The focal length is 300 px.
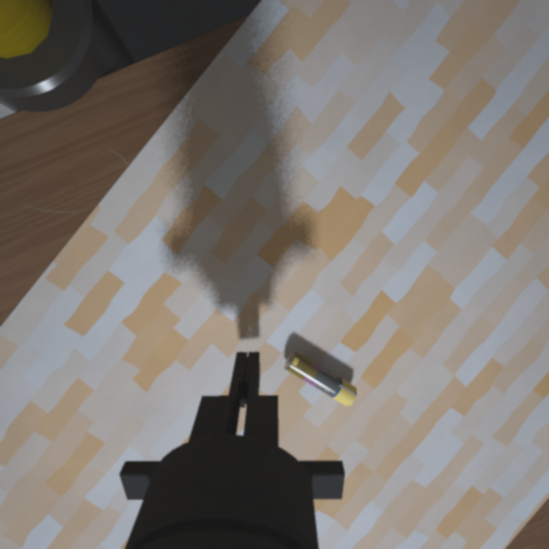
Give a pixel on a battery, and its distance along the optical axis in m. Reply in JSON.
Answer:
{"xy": [321, 378], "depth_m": 0.193}

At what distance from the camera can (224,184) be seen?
0.632 ft

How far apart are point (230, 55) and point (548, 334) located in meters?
0.294

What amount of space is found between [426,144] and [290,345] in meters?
0.165

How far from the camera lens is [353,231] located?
201 millimetres

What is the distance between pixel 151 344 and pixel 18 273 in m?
0.094

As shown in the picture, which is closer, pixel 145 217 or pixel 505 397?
pixel 145 217

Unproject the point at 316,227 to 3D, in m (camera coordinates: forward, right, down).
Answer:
(0.199, 0.028, -0.031)

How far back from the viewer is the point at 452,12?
0.194 m

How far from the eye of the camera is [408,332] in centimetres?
21.0

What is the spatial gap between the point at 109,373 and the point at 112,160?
0.454 ft

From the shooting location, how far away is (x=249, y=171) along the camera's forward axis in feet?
0.633

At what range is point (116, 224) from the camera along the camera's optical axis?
0.190 metres

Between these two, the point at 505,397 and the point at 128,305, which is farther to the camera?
the point at 505,397

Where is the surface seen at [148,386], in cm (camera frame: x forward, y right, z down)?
(20.0, -8.5, 7.6)

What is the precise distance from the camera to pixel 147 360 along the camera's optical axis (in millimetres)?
198

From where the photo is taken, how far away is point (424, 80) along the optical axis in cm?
19.6
